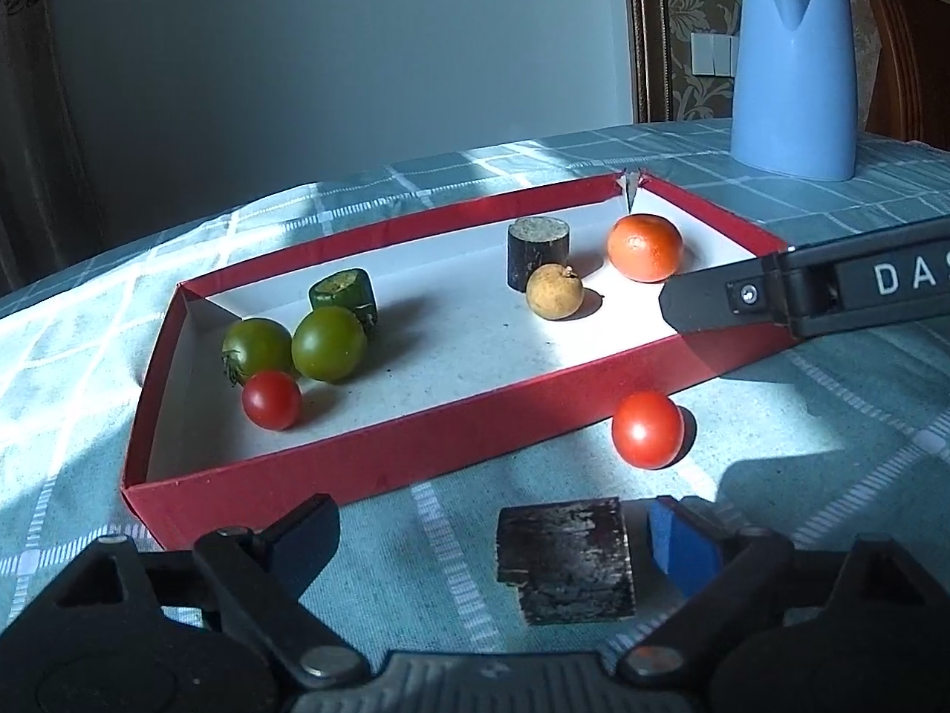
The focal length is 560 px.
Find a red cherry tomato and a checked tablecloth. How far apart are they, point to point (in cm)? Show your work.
Red cherry tomato: at (648, 430), depth ~ 18.3 cm
Checked tablecloth: at (881, 432), depth ~ 18.3 cm
Gap in the image plane ~ 10.4 cm
Depth gap = 18.3 - 18.3 = 0.0 cm
Total distance = sqrt(gap in the image plane**2 + depth gap**2) = sqrt(10.4**2 + 0.0**2) = 10.4 cm
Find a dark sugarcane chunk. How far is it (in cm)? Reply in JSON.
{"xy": [567, 560], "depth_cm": 13.5}
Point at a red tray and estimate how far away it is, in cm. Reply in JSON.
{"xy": [391, 465], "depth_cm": 18.2}
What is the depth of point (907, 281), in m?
0.102
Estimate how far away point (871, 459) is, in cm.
17.3
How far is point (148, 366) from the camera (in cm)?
21.7
